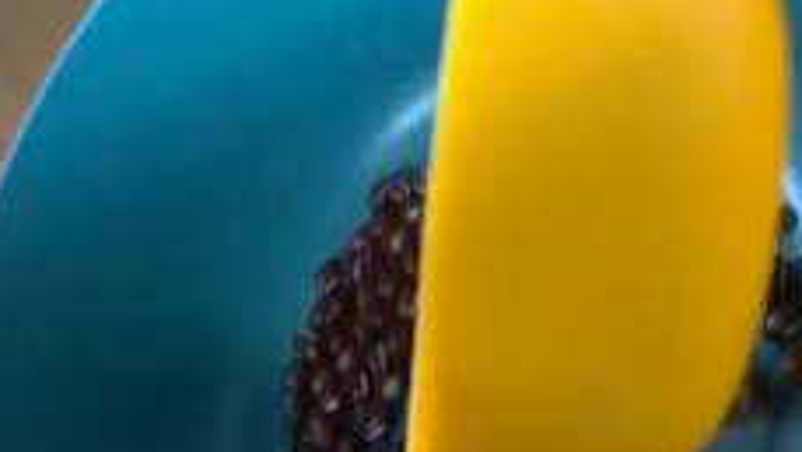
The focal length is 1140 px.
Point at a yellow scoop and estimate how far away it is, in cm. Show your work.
Location: (614, 75)
Edges: (422, 283), (753, 322)
Size in pixels = √((753 - 422)² + (322 - 283)²) = 333 px
Real size ≈ 2.6 cm
Distance from the camera = focal length × real size / size in pixels = 1140 × 2.6 / 333 = 8.9 cm
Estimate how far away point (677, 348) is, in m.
0.089
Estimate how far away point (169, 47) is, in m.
0.215
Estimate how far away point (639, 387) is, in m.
0.090
